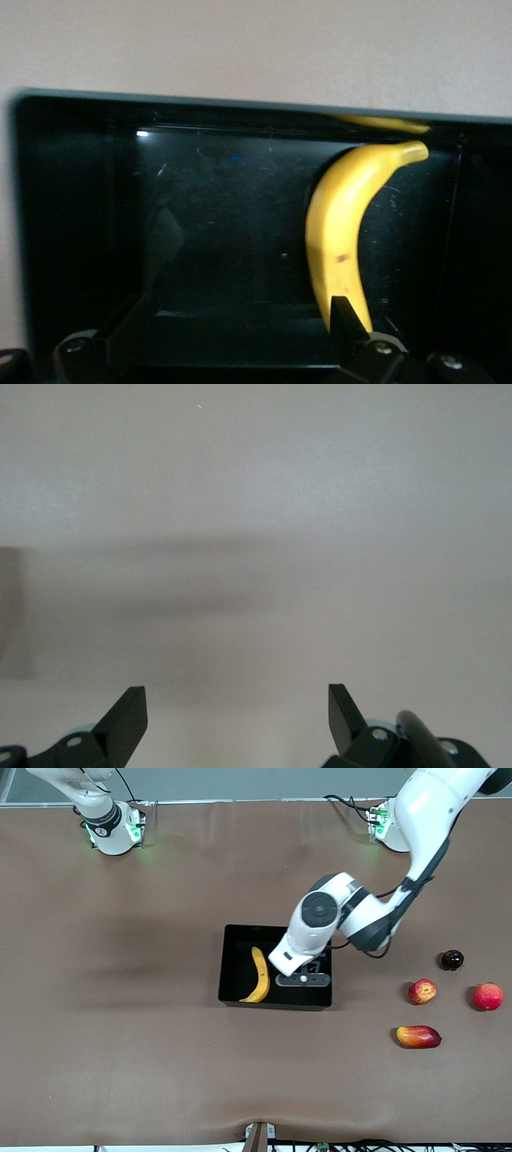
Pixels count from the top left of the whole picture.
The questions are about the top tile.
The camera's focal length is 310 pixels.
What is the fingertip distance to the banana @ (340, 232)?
About 10.1 cm from the banana @ (340, 232).
